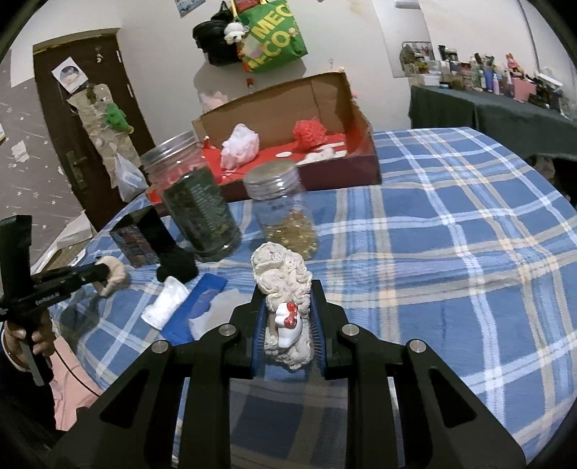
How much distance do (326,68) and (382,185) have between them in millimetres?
1129

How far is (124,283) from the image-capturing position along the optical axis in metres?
0.230

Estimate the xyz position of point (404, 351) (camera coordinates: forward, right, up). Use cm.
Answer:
(6.4, 4.3, -4.5)

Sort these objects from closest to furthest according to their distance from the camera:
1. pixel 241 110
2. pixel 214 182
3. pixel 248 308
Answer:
1. pixel 248 308
2. pixel 214 182
3. pixel 241 110

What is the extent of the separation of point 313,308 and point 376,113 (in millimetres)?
1314

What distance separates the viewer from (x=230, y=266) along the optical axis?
0.198 meters

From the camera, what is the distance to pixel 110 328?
0.174 meters

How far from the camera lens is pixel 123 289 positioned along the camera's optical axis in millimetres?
223

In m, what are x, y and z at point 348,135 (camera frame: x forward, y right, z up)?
(0.404, 0.124, 0.188)

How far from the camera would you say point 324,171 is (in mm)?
240

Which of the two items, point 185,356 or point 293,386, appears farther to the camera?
point 293,386

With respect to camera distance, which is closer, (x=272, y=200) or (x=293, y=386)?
(x=293, y=386)

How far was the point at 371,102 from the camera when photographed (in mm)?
1049

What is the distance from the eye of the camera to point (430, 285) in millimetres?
122

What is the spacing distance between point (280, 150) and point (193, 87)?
3.956ft

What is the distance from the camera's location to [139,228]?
21.3cm

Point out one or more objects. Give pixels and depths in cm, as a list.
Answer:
- cream fluffy plush (281, 267): 11.0 cm
- blue flat pack (194, 307): 15.8 cm
- dark-filled jar (202, 213): 19.1 cm

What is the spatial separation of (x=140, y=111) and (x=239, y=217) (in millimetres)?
1765
